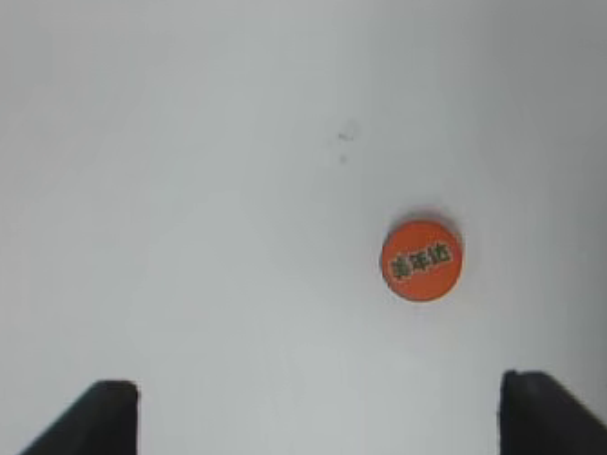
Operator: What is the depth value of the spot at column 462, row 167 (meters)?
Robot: Approximately 0.31 m
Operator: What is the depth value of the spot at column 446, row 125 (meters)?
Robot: Approximately 0.32 m
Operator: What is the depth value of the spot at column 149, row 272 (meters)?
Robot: Approximately 0.33 m
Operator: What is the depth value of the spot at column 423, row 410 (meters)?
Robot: Approximately 0.32 m
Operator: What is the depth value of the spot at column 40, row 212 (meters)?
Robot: Approximately 0.34 m
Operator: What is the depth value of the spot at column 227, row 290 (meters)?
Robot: Approximately 0.33 m
